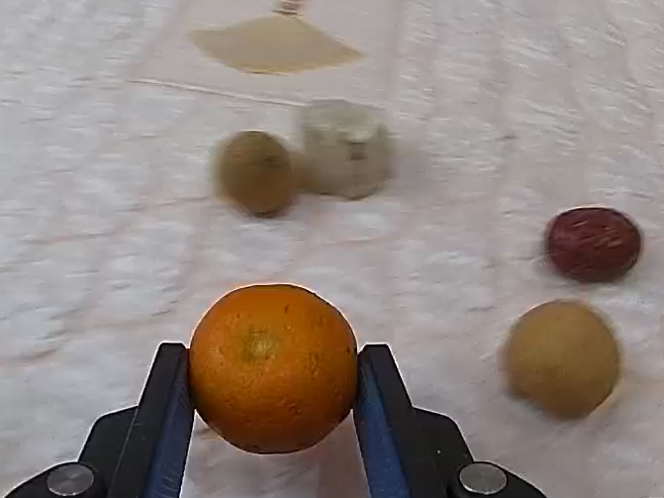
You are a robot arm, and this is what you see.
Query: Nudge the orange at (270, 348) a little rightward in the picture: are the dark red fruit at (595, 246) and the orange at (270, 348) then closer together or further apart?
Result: Closer together.
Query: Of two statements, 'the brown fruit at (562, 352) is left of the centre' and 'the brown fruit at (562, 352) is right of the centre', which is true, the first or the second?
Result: The second.
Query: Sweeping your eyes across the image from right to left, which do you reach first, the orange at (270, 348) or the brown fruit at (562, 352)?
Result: The brown fruit.
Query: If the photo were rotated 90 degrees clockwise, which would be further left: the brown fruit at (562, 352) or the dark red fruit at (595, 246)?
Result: The brown fruit.
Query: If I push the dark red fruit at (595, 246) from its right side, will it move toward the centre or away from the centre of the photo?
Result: Toward the centre.
